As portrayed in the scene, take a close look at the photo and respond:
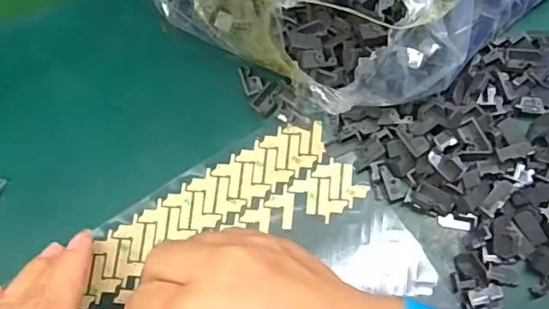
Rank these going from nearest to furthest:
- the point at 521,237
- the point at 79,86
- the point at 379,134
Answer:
the point at 521,237
the point at 379,134
the point at 79,86

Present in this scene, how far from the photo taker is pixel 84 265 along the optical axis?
27.6cm

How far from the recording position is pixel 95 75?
13.96 inches

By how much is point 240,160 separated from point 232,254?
0.370 feet

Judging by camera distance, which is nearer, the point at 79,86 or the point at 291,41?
the point at 291,41

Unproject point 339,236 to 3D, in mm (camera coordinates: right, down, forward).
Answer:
(40, 48, 301)

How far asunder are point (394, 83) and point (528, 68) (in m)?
0.088

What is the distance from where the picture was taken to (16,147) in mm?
351

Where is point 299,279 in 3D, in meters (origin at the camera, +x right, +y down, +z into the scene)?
(0.012, 0.052, 0.214)

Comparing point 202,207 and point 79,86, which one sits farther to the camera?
point 79,86

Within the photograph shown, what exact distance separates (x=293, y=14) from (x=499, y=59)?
5.00 inches

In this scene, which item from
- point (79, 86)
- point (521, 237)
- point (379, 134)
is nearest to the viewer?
point (521, 237)

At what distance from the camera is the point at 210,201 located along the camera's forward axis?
31.5cm

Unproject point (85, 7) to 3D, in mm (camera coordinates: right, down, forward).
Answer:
(-118, -94, 361)

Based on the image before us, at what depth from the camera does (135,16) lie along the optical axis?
35.7 cm

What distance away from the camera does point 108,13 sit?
360mm

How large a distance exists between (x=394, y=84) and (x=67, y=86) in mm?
208

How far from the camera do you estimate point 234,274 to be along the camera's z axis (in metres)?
0.209

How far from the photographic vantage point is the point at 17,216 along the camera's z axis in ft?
1.121

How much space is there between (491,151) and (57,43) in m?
0.281

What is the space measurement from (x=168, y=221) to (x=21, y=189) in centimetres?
9.8

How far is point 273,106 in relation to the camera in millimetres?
326
